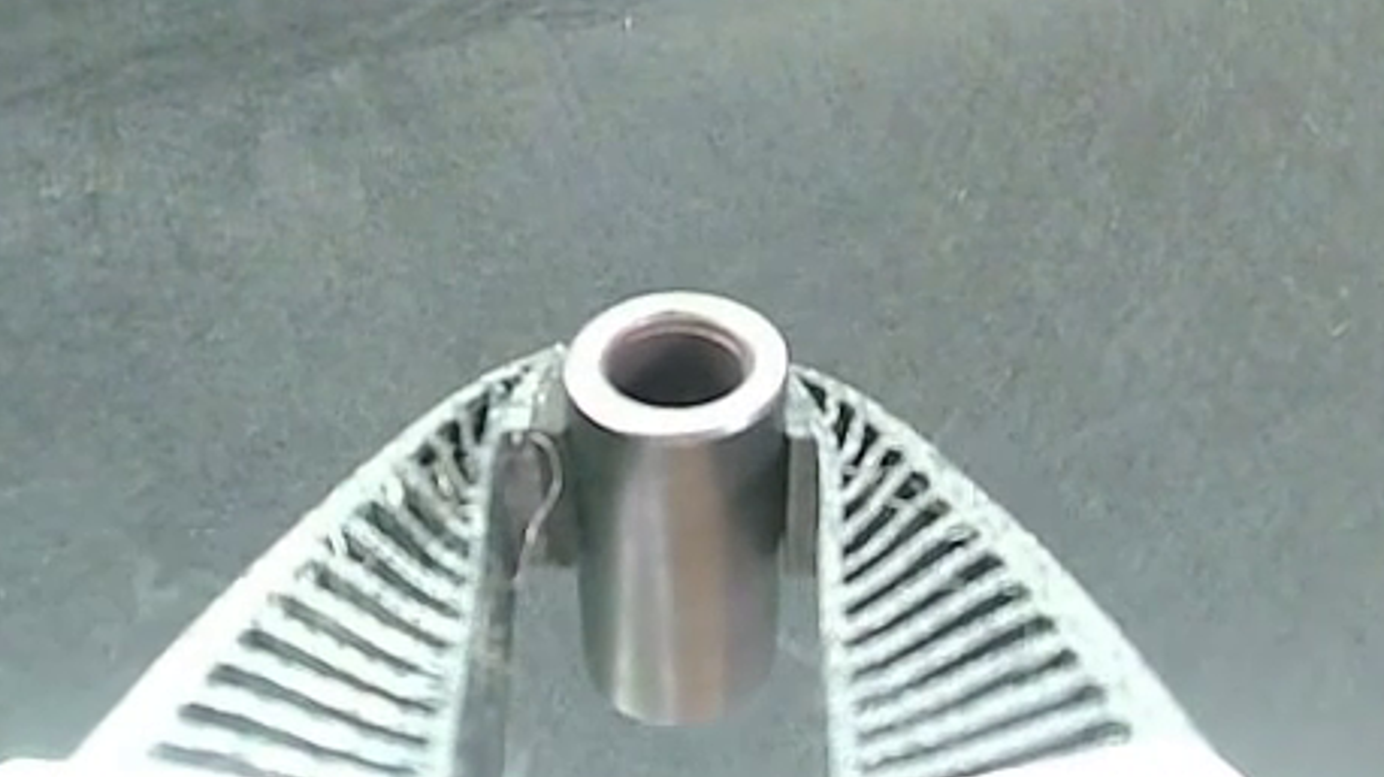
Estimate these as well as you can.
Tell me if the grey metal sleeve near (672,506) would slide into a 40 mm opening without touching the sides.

yes

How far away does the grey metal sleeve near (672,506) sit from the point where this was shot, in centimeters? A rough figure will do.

approximately 12 cm

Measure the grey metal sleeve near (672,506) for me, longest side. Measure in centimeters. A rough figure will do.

approximately 4 cm

